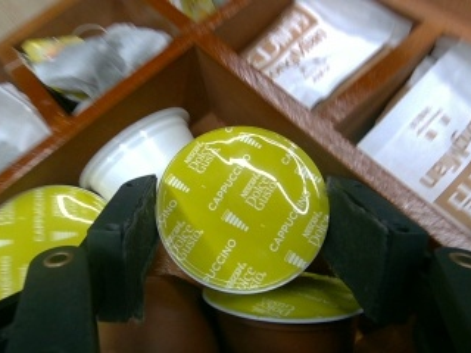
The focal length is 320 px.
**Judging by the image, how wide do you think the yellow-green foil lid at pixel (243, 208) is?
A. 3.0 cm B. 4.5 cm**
B

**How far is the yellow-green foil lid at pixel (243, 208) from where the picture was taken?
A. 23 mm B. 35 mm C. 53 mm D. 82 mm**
D

